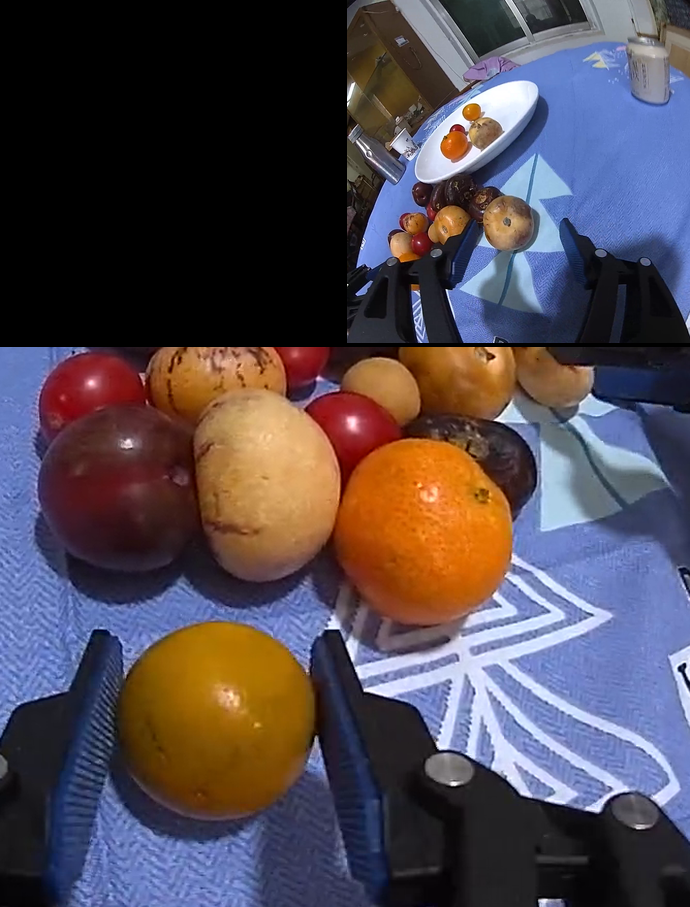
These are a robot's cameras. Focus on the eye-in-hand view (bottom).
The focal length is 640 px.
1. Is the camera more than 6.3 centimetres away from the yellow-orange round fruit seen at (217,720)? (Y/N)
Y
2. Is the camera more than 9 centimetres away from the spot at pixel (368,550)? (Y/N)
Y
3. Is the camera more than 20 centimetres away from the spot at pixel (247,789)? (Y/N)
N
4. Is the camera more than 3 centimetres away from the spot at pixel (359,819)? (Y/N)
Y
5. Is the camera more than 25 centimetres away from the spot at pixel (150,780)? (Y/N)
N
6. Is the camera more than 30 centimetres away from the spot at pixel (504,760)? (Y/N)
N
